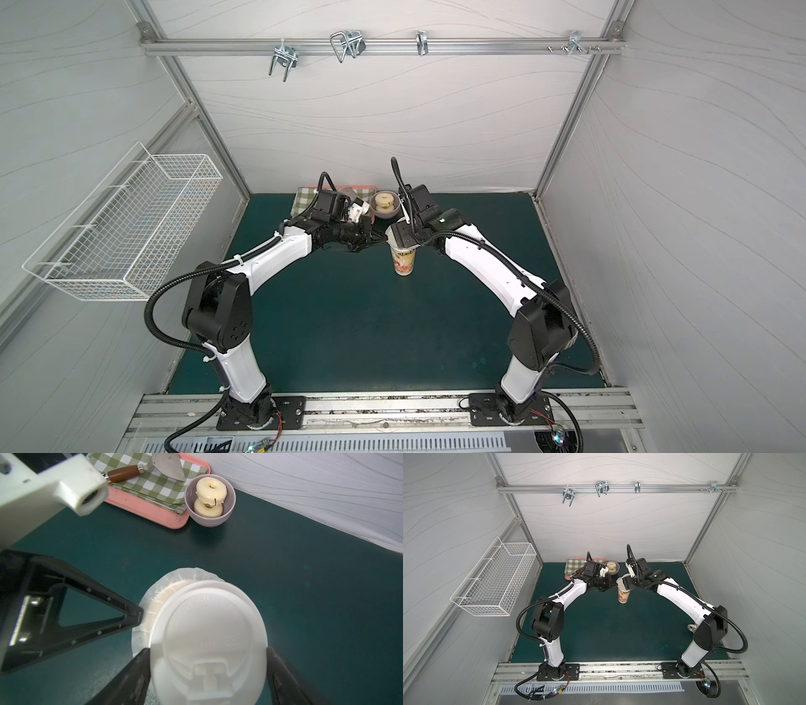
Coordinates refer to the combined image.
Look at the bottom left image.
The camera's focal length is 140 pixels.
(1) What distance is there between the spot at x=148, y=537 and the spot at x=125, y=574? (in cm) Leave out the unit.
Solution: 10.3
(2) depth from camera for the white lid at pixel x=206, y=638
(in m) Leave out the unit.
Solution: 0.102
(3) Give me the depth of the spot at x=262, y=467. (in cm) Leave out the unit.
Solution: 35.5
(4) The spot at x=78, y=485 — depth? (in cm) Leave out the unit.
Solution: 9.5
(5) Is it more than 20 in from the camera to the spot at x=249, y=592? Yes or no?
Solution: No.
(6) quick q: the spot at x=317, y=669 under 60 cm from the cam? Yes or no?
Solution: Yes.
